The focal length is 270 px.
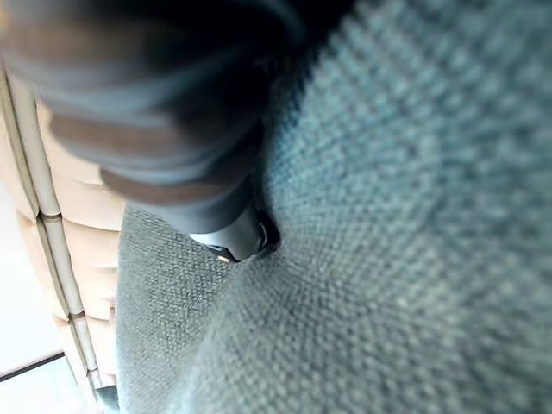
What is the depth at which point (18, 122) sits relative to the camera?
70.1cm

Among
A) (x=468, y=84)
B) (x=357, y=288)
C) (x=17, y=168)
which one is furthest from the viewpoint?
(x=17, y=168)

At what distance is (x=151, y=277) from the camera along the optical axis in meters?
0.12

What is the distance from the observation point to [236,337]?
0.274 feet

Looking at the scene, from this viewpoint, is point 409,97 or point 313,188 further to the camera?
point 313,188

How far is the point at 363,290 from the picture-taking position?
0.206 feet

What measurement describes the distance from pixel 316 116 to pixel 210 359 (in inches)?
3.20

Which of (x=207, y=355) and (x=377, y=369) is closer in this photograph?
(x=377, y=369)

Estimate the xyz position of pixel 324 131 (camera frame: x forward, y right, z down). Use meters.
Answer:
(0.066, 0.015, -0.021)

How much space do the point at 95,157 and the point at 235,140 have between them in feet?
0.10

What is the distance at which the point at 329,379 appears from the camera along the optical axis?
61 mm

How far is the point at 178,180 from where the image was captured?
62mm

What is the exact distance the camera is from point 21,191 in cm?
81.0

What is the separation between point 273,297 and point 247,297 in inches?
0.48

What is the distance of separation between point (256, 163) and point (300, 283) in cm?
3.8

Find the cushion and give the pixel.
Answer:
[388,216]

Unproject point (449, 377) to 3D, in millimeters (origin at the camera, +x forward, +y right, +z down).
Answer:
(47, 32, 27)

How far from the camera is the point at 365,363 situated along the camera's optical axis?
0.192ft
